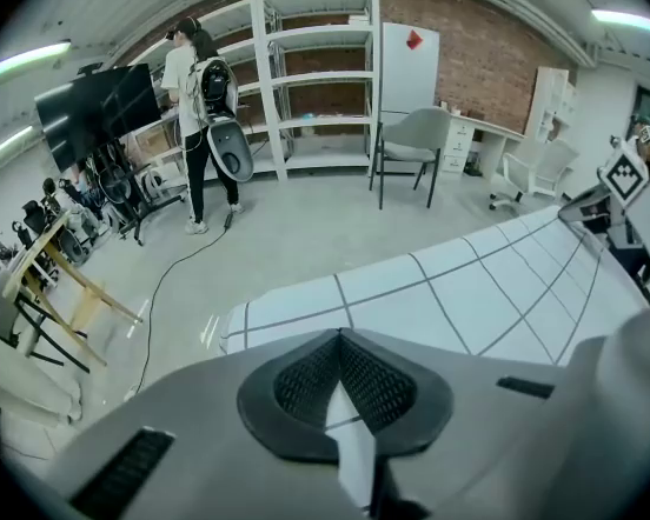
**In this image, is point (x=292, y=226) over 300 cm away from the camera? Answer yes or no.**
No.

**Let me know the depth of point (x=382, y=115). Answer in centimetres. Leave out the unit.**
128.8

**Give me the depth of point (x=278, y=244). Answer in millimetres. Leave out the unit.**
1138

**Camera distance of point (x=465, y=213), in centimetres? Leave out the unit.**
123.9

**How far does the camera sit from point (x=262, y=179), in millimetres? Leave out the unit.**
1884

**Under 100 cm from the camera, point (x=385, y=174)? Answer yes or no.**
No.

